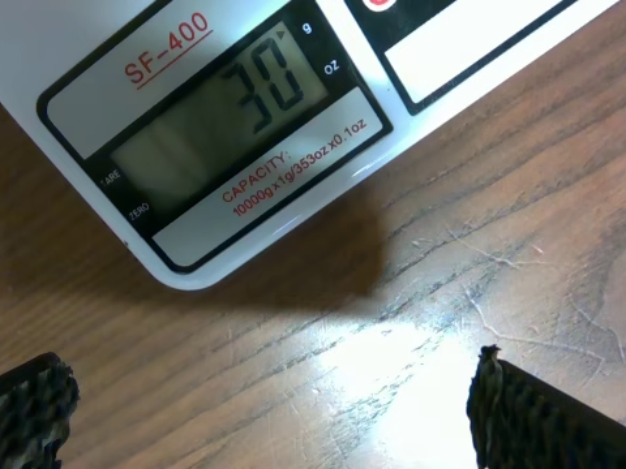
Give your best guess for how wide the display at (x=265, y=89) is. Give it in centimeters. Number only.
1.9

How far is the white scale at (x=213, y=110) to the display at (x=265, y=89), in centimeters? Number only.
1.3

From where this photo was taken, how far away is the white scale, in centimeters? Number only.
10.2

